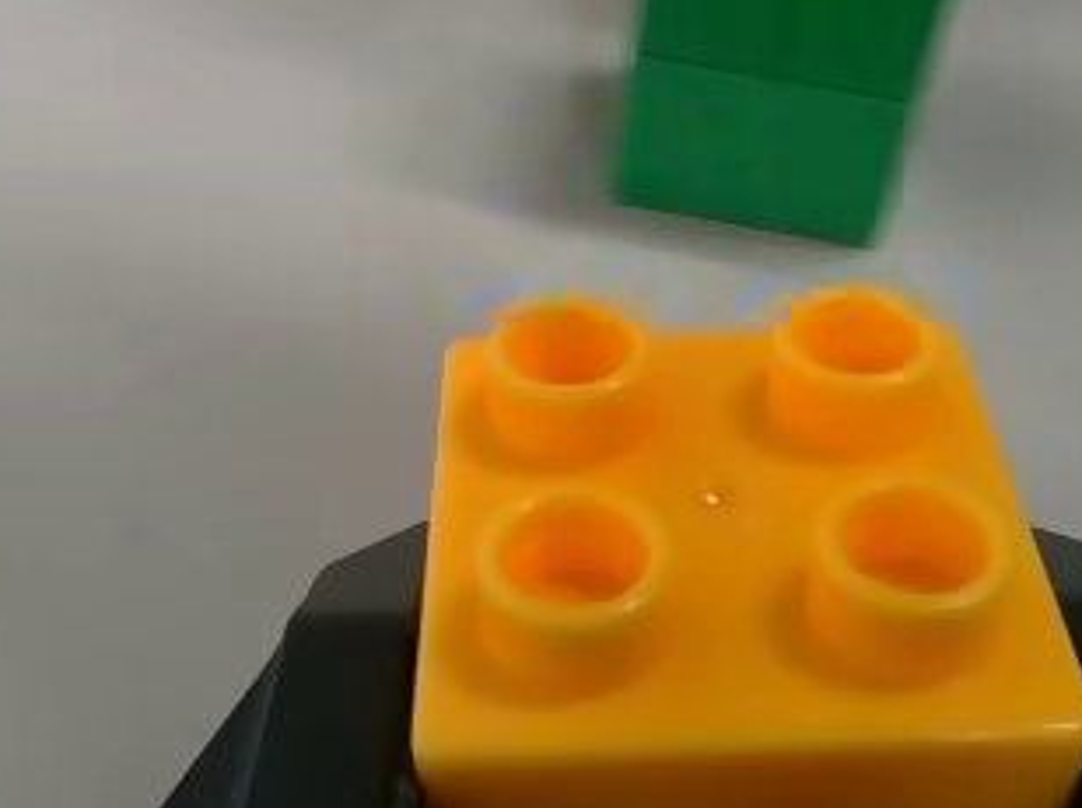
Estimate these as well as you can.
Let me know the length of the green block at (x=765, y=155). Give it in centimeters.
~3.0 centimeters

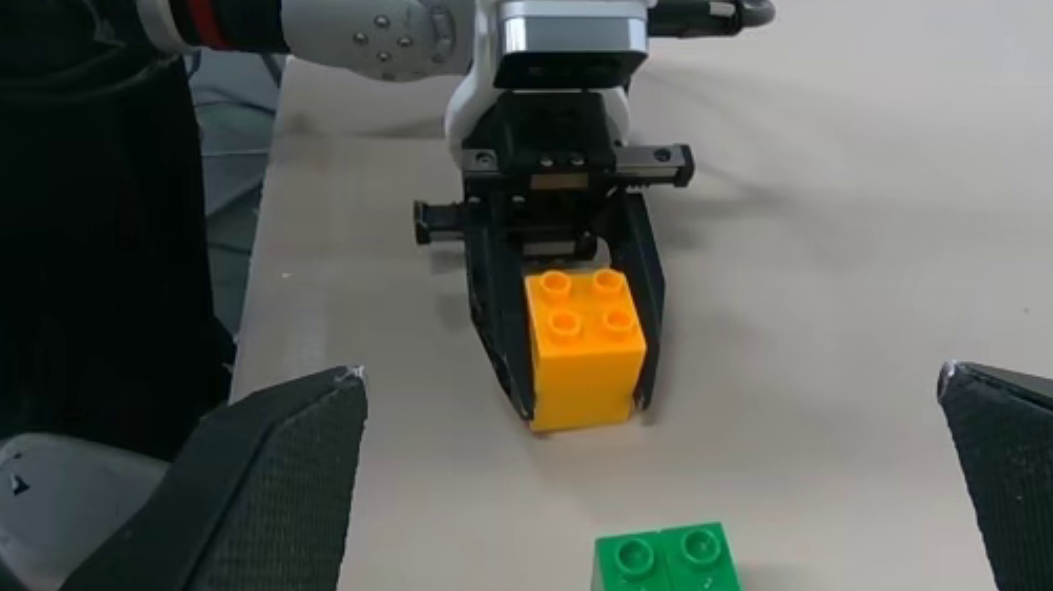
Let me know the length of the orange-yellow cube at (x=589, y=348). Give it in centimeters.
~4.6 centimeters

